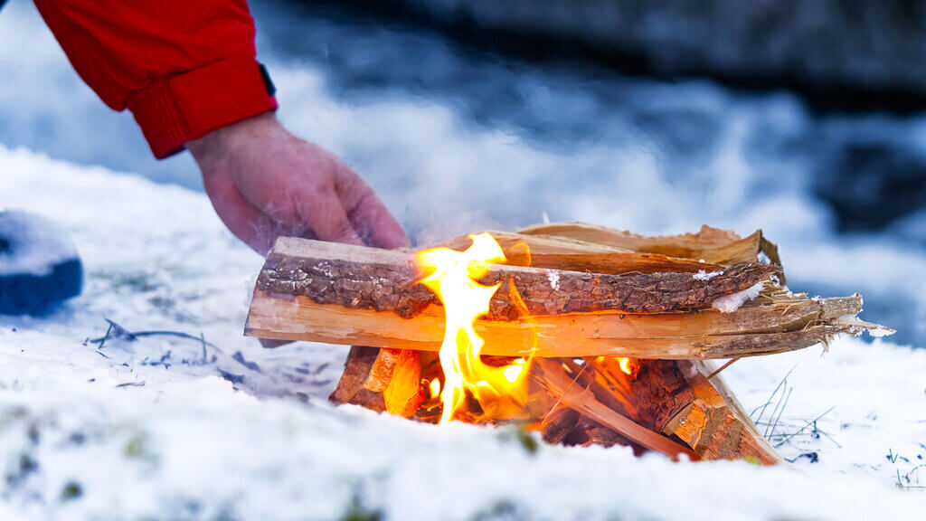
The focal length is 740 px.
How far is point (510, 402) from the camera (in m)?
0.39
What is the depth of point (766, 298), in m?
0.37
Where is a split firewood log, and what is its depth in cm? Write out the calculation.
Location: (556, 322)
Endpoints: (256, 294), (866, 326)
Size in pixels = √((866 − 256)² + (326 − 294)²) = 611 px
Physical size ≈ 30.6 cm
Depth = focal length × physical size ÷ size in pixels = 740 × 30.6 ÷ 611 = 37.1 cm
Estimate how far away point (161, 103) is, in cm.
49.4
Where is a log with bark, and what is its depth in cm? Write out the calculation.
Location: (566, 329)
Endpoints: (251, 310), (872, 325)
Size in pixels = √((872 − 251)² + (325 − 310)²) = 621 px
Physical size ≈ 31.4 cm
Depth = focal length × physical size ÷ size in pixels = 740 × 31.4 ÷ 621 = 37.4 cm
